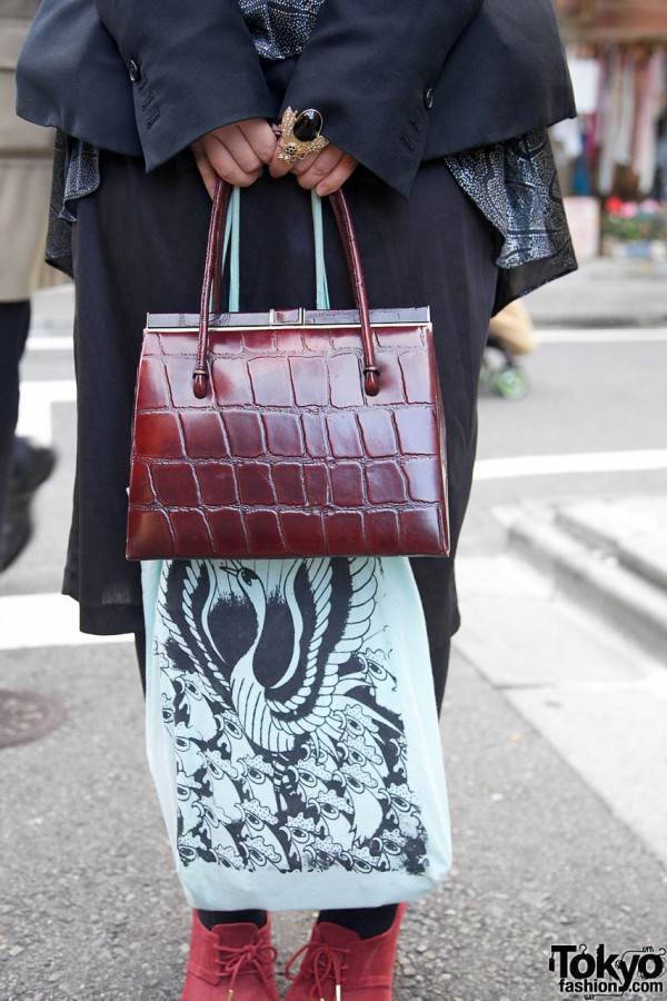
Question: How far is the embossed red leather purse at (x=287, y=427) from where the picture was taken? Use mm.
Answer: 1562 millimetres from the camera.

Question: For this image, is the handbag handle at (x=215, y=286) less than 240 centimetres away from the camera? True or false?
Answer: True

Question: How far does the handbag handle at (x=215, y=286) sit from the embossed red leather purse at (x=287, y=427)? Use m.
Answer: About 0.15 metres apart.

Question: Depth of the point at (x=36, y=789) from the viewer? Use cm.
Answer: It's roughly 234 centimetres from the lens.

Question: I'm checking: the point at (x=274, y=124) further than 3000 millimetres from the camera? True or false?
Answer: False

